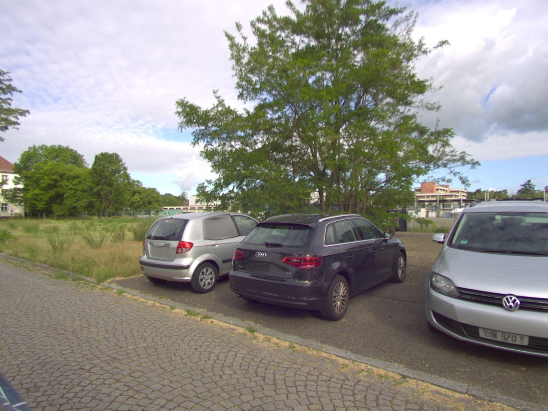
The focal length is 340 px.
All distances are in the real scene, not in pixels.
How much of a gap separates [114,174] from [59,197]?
22920 millimetres

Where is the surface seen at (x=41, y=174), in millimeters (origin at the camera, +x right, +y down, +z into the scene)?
(-44203, -5786, 63512)

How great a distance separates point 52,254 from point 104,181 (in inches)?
1997

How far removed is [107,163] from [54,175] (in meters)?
14.4

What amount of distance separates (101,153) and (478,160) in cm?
5619

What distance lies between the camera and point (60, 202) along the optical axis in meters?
65.0

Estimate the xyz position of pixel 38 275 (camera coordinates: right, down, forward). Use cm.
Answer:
(-582, 169, 826)

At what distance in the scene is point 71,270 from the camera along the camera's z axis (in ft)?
28.2

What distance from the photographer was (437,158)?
48.1 ft

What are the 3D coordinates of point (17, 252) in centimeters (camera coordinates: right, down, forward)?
(-911, 164, 1184)

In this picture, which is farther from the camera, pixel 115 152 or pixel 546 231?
pixel 115 152

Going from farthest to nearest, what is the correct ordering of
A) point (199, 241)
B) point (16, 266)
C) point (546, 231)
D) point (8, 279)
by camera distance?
1. point (16, 266)
2. point (8, 279)
3. point (199, 241)
4. point (546, 231)

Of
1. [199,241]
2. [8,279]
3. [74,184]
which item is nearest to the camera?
[199,241]

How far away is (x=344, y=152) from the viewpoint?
11443mm

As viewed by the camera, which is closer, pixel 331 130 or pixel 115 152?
pixel 331 130

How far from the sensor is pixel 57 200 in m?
67.0

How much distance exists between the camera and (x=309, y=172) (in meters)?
13.1

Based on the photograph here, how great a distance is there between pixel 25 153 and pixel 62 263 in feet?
287

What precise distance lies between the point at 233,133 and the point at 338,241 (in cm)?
688

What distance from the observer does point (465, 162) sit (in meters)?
13.5

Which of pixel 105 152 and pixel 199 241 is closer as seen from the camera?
pixel 199 241

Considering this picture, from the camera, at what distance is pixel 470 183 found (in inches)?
575

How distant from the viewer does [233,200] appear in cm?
1111
